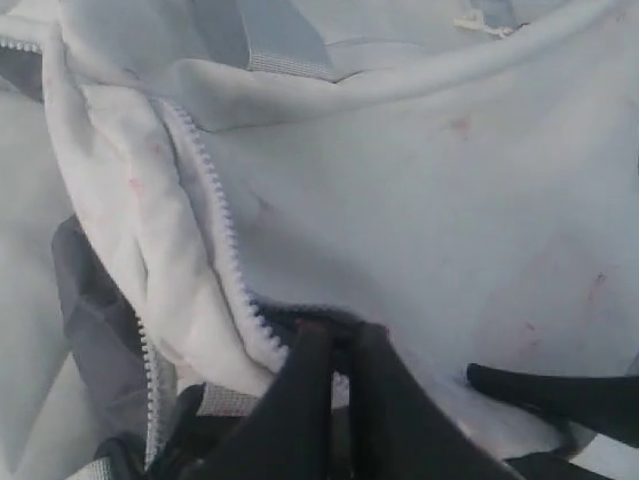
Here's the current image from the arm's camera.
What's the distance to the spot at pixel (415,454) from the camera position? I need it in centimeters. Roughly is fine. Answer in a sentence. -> The range from the camera to the spot at pixel (415,454) is 7 cm.
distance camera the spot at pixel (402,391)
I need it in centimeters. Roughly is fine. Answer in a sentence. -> The spot at pixel (402,391) sits 9 cm from the camera.
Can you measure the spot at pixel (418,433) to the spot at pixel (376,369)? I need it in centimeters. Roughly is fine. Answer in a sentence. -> The spot at pixel (418,433) and the spot at pixel (376,369) are 2 cm apart.
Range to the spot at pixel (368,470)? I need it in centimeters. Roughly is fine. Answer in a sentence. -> The spot at pixel (368,470) lies at roughly 8 cm from the camera.
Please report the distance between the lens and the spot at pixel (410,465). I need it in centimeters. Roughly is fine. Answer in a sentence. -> Measured from the camera, the spot at pixel (410,465) is 7 cm away.
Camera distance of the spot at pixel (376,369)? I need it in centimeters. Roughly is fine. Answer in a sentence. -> The distance between the lens and the spot at pixel (376,369) is 10 cm.
